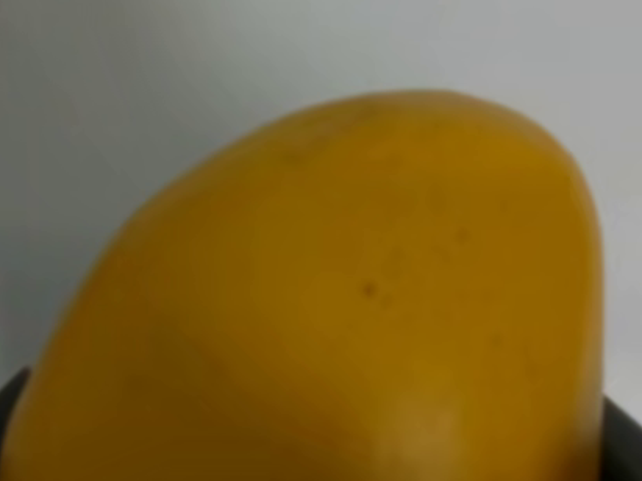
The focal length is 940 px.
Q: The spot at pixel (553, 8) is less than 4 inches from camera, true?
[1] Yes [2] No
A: [2] No
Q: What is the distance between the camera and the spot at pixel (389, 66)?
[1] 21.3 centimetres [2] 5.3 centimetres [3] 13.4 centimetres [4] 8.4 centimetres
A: [1] 21.3 centimetres
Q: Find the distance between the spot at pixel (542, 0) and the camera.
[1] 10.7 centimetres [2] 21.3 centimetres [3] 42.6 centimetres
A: [2] 21.3 centimetres
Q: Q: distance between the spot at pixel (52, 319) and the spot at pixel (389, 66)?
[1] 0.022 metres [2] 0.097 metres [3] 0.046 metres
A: [2] 0.097 metres
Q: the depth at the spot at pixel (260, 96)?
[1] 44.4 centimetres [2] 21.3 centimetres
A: [2] 21.3 centimetres
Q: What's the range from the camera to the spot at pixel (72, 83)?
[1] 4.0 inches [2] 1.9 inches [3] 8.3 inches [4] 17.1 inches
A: [3] 8.3 inches
